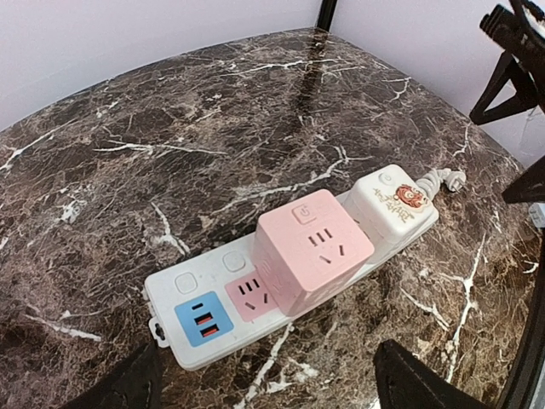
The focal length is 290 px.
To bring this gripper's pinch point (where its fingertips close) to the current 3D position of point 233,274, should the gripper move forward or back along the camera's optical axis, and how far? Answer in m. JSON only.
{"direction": "forward", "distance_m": 0.130}

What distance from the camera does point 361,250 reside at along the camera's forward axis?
0.590 feet

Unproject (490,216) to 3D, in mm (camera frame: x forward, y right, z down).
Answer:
(346, 337, 15)

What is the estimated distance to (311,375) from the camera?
20.7 centimetres

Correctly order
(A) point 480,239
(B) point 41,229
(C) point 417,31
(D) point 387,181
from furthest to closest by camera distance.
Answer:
1. (C) point 417,31
2. (A) point 480,239
3. (B) point 41,229
4. (D) point 387,181

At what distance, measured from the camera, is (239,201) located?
0.30 m

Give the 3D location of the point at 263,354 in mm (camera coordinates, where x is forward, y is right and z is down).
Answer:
(214, -1, 119)

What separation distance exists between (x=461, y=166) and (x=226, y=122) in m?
0.38

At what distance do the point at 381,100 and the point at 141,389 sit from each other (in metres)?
0.54

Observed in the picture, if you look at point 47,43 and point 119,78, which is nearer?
point 47,43

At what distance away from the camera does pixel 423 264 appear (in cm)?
28.3

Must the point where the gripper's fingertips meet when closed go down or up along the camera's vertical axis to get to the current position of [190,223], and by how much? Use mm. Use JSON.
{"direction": "up", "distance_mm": 37}

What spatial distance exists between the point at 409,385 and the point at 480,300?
0.952 ft

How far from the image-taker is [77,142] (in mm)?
324

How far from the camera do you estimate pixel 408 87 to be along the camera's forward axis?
0.54 metres

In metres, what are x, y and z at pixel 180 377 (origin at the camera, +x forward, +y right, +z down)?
(0.193, -0.066, 0.133)

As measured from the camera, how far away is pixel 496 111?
21.4cm

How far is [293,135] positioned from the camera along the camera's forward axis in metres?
0.38

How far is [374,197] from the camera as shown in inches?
8.23

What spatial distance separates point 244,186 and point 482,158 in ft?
1.46

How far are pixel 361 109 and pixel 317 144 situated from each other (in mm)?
141

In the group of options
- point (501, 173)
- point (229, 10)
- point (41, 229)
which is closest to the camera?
point (41, 229)

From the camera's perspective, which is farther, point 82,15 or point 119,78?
point 119,78

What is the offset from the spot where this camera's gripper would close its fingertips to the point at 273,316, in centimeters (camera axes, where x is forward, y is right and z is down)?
(11.2, 0.4, 2.7)

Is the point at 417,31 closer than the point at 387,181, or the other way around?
the point at 387,181

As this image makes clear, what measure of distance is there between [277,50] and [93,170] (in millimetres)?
433

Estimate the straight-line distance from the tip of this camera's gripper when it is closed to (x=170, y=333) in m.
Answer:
0.12
